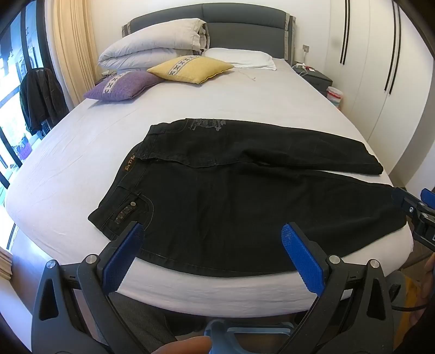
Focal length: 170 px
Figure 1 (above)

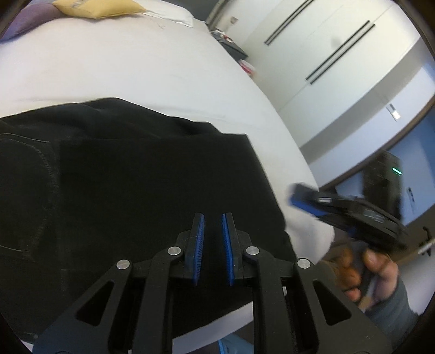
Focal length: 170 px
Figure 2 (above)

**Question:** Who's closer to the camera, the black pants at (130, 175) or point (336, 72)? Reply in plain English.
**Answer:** Looks like the black pants at (130, 175).

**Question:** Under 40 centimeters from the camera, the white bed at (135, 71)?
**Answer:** yep

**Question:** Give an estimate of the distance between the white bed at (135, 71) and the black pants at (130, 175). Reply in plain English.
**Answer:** I'd say 27.9 centimeters.

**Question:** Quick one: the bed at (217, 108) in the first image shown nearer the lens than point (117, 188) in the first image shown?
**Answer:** nope

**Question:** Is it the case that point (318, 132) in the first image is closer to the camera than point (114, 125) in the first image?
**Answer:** yep

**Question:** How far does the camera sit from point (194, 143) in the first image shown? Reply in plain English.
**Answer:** About 43.9 centimeters from the camera.

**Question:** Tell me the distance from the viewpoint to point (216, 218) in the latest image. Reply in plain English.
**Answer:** Approximately 16.4 centimeters.

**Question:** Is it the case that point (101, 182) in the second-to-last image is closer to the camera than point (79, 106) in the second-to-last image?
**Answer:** yep

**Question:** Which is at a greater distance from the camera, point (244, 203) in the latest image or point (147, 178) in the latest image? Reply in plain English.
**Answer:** Point (244, 203) in the latest image, by depth.

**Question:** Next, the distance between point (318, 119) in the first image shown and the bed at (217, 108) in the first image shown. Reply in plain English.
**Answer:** 43.6 centimeters or so.

